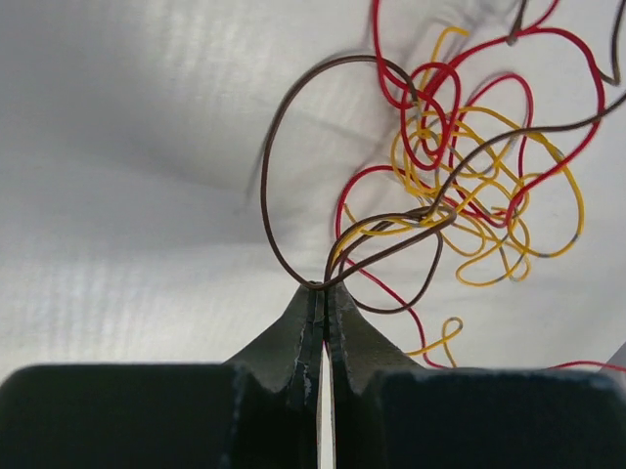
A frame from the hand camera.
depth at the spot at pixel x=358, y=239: 7 inches
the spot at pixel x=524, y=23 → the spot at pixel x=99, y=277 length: 7 inches
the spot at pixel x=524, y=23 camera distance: 7 inches
